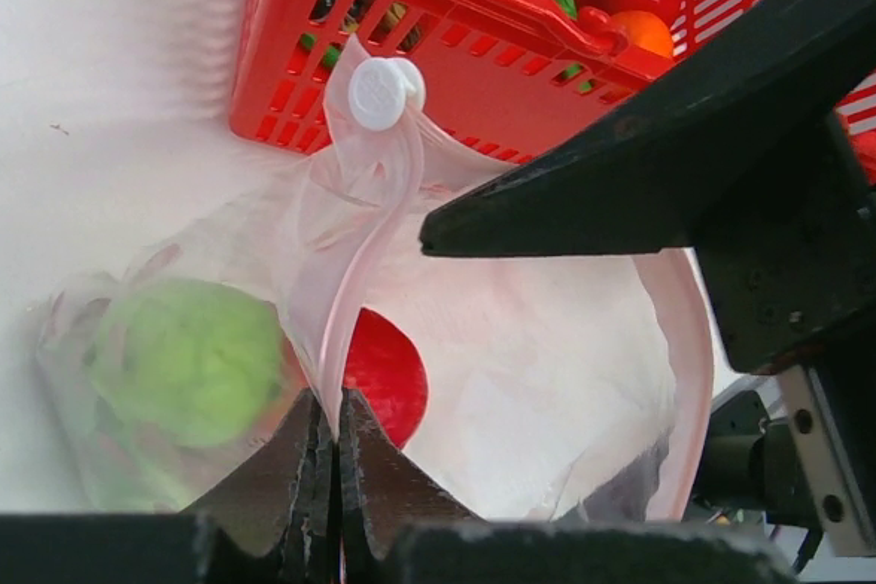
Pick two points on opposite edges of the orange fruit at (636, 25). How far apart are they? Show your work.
Physical size ≈ 5.7 cm
Edge pixels: (613, 15), (674, 43)
Size in pixels = √((674 − 613)² + (43 − 15)²) = 67 px
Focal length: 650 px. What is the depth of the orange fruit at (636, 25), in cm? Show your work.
Distance = focal length × physical size ÷ size in pixels = 650 × 5.7 ÷ 67 = 55.3 cm
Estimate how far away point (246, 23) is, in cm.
42.5
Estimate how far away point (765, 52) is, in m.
0.125
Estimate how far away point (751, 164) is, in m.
0.149
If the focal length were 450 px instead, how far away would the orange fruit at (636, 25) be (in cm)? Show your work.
Distance = focal length × physical size ÷ size in pixels = 450 × 5.7 ÷ 67 = 38.3 cm
